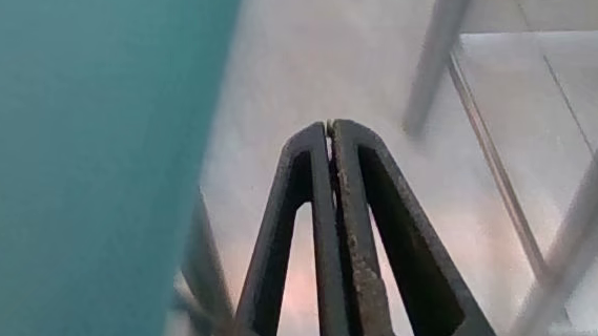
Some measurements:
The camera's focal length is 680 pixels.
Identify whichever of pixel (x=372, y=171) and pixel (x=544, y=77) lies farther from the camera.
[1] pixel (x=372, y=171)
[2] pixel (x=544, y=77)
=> [2] pixel (x=544, y=77)
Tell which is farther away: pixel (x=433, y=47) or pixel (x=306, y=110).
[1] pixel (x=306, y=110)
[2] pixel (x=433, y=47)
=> [1] pixel (x=306, y=110)
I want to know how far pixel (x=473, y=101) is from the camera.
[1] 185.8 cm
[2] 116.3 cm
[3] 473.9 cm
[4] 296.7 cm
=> [2] 116.3 cm
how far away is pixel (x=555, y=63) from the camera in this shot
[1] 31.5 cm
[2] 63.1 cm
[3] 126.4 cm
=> [3] 126.4 cm
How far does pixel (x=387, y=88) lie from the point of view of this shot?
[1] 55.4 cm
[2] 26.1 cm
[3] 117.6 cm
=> [3] 117.6 cm
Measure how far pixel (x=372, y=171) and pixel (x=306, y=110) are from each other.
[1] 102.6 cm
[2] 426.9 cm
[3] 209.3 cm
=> [1] 102.6 cm
